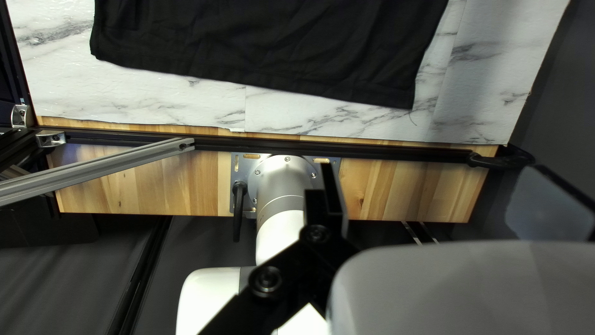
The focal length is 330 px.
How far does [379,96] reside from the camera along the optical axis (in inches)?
20.12

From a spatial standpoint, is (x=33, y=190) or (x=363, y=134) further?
(x=363, y=134)

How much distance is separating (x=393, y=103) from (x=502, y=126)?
208mm

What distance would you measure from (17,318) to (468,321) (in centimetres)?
98.9

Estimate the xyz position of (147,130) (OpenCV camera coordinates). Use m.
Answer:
(-0.221, -0.061, 0.512)

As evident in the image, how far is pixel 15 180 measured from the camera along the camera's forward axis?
0.356 meters

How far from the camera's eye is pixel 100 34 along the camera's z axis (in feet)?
1.437

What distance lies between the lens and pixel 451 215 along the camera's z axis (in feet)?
2.127

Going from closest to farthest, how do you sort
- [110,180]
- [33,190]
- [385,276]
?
[385,276]
[33,190]
[110,180]

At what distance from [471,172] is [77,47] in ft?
2.198

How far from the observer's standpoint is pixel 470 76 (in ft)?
1.691

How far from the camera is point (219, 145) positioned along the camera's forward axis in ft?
1.713

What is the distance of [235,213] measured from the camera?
22.48 inches

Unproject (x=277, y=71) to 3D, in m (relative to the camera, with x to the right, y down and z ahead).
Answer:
(-0.016, -0.145, 0.482)

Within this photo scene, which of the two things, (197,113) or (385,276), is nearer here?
(385,276)

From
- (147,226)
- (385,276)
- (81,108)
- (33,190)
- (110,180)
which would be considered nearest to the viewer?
(385,276)

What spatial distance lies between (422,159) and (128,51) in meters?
0.492

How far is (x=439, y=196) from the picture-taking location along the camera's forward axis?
2.050 ft

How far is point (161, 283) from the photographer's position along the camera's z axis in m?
0.885

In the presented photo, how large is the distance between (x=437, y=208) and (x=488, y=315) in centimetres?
62.9

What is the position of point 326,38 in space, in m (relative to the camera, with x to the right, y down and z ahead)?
(0.055, -0.187, 0.467)

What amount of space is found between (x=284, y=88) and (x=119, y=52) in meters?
0.235

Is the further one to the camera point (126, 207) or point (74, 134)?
point (126, 207)
